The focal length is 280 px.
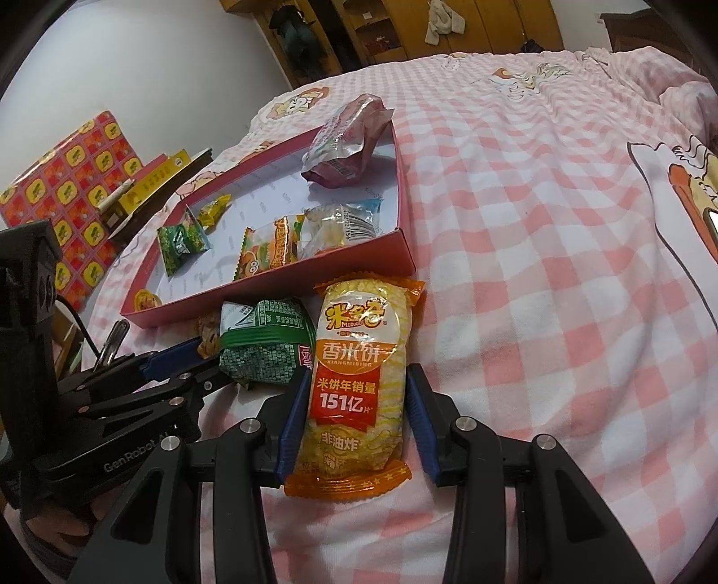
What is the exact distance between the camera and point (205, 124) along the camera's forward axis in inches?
60.21

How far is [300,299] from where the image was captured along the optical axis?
15.0 cm

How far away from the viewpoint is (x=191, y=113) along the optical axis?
4.561 feet

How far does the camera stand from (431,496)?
0.079 meters

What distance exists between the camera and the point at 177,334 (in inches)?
7.41

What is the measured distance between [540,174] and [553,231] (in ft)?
0.176

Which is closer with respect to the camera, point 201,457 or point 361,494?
point 201,457

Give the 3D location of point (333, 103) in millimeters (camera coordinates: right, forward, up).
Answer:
(-80, 660, 584)

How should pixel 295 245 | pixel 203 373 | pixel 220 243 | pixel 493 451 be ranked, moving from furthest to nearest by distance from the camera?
pixel 220 243 → pixel 295 245 → pixel 203 373 → pixel 493 451

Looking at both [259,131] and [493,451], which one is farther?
[259,131]

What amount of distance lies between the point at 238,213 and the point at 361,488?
0.856ft

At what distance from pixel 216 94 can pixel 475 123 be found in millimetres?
2436

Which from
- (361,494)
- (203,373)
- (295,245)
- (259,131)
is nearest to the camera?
(361,494)

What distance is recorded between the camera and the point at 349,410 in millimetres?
96

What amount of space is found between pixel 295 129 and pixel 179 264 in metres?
0.429

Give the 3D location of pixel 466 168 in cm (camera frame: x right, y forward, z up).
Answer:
(7.4, 16.7, 9.3)

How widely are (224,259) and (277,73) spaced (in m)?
3.492

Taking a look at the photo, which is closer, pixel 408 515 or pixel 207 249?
pixel 408 515

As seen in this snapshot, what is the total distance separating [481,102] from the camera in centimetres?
25.7

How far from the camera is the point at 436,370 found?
106 millimetres

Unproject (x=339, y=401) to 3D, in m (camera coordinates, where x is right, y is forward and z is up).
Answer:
(-0.008, 0.098, -0.037)

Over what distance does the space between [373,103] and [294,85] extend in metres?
3.567

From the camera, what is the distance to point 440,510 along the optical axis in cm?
7.5
